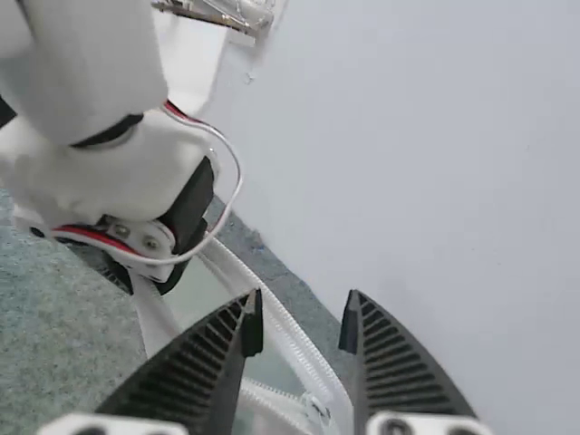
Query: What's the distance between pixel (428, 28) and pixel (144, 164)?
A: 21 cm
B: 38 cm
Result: B: 38 cm
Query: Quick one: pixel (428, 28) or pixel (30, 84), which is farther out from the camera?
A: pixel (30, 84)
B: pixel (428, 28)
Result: B: pixel (428, 28)
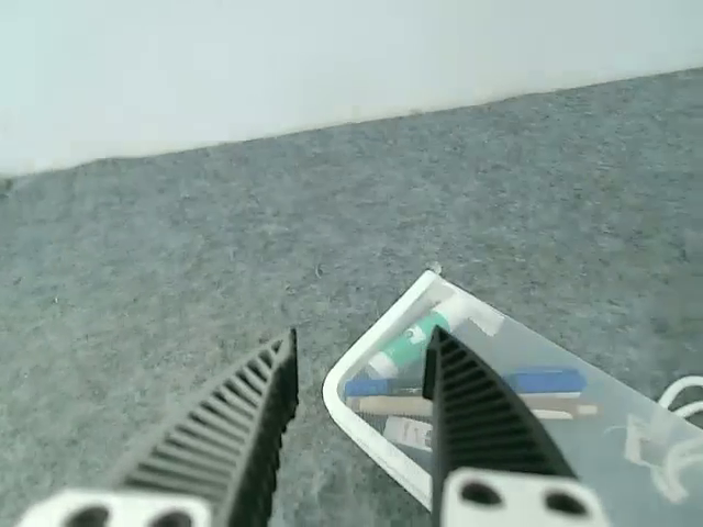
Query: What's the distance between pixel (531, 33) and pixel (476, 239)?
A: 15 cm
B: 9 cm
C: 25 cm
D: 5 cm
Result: C: 25 cm
